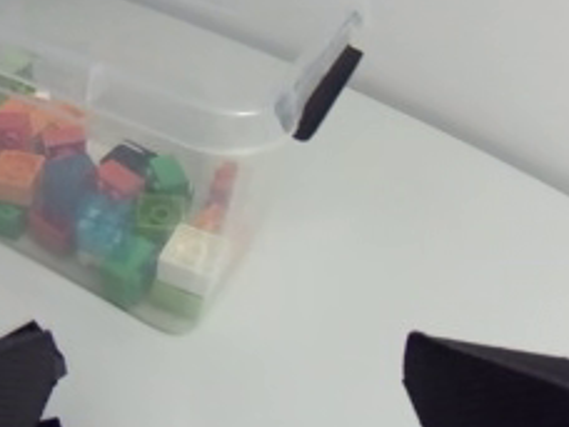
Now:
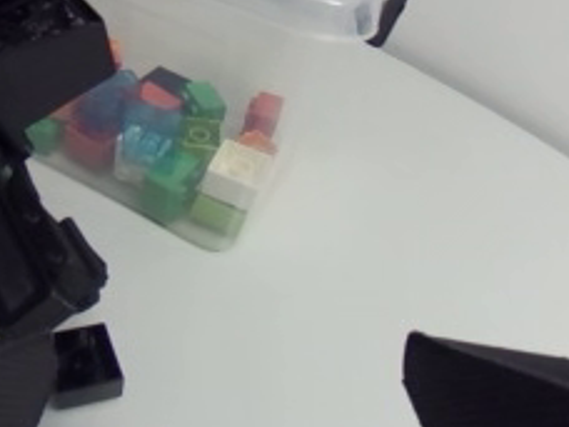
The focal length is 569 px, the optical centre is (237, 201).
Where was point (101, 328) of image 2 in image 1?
[55, 423]
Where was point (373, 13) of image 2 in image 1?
[293, 109]
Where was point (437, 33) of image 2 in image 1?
[423, 74]
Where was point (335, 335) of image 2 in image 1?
[296, 415]
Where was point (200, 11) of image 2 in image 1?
[119, 119]
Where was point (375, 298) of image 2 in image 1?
[341, 373]
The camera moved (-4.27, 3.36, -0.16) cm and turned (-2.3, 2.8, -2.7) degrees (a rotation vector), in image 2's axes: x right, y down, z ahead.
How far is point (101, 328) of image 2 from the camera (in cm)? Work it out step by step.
Same point in image 1: (55, 423)
Lens distortion: too large to triangulate
Depth by eye ≈ 25.8 cm
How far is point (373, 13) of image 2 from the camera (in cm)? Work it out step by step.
Same point in image 1: (293, 109)
Lens distortion: too large to triangulate
Depth by eye ≈ 21.9 cm
